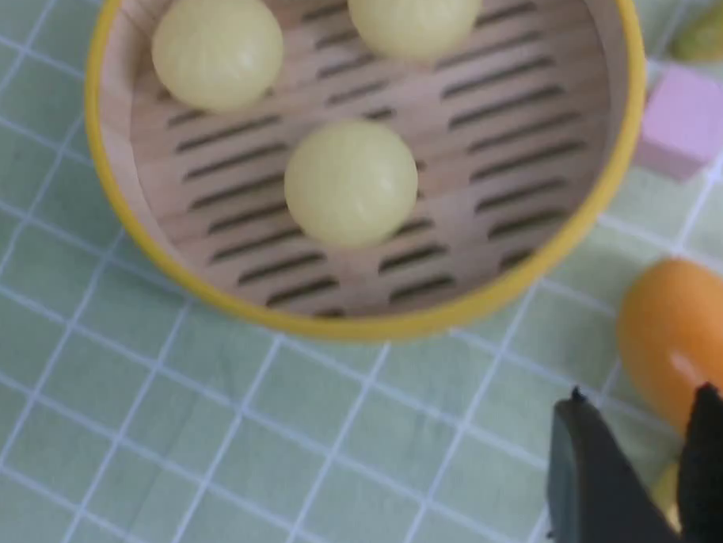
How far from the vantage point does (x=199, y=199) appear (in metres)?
0.32

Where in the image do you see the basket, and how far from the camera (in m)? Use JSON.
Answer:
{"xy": [388, 328], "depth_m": 0.272}

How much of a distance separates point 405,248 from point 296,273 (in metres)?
0.05

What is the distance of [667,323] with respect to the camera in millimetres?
280

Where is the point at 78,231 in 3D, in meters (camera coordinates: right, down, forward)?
(-0.147, -0.020, 0.372)

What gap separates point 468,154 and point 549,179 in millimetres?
36

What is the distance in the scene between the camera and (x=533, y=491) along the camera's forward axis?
32.0 centimetres

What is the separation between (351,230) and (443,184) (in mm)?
47

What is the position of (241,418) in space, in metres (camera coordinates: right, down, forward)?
(-0.057, 0.070, 0.343)

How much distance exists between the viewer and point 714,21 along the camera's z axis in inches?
12.46

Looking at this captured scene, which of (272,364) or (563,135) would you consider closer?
(563,135)

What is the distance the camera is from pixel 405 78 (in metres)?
0.32

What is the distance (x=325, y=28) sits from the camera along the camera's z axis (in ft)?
1.08

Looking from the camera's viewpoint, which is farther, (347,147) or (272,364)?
(272,364)

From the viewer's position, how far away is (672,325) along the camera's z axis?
27.9cm

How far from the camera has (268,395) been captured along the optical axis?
1.123 feet

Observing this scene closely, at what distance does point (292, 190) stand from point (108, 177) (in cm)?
7.7

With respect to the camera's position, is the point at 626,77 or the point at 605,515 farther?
the point at 626,77
